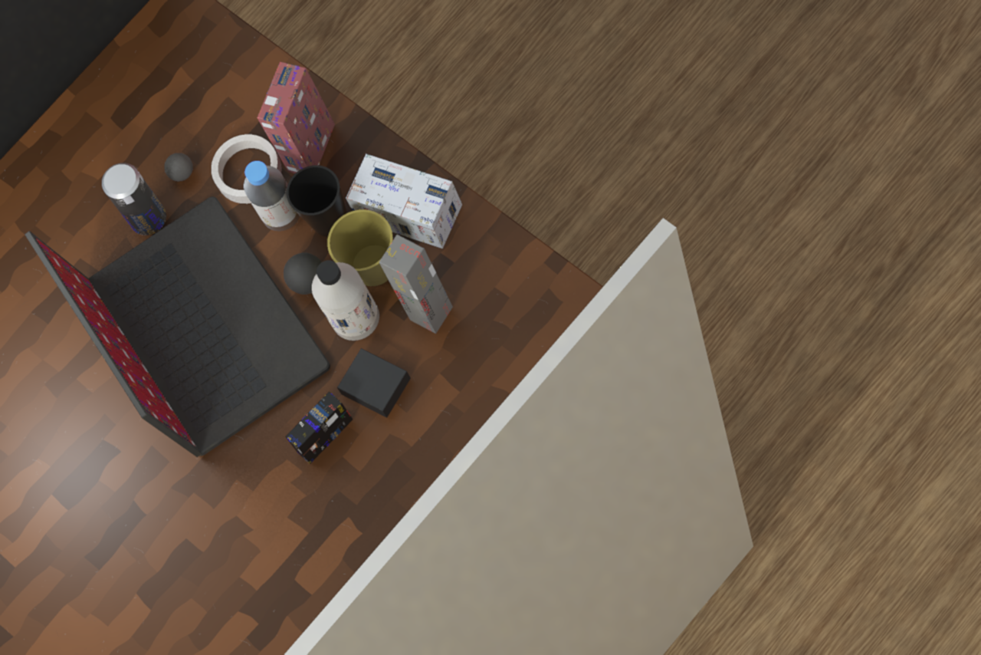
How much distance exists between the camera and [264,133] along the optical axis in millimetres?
3442

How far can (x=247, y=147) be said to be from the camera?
343.5 cm

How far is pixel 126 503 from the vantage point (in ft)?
10.739

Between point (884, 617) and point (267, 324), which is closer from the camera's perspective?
point (267, 324)

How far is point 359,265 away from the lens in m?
3.338

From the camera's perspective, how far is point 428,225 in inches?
128.50

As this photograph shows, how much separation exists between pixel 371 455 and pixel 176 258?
0.408 m

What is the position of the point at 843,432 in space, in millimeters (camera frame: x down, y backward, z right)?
(176, -4100, 593)

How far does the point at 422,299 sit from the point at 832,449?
45.19 inches

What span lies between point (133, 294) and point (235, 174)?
223 mm

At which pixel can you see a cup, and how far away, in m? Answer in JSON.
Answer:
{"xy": [316, 198], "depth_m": 3.362}

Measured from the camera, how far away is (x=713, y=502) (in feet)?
12.101

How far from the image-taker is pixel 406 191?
3284mm

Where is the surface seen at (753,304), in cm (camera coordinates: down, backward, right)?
(-4.0, -421.0, 45.4)

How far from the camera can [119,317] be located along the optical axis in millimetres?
3362

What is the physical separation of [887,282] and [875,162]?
228 mm

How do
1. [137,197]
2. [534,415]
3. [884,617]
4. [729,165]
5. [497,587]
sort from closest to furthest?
[534,415], [497,587], [137,197], [884,617], [729,165]

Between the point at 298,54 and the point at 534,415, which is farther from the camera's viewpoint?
the point at 298,54
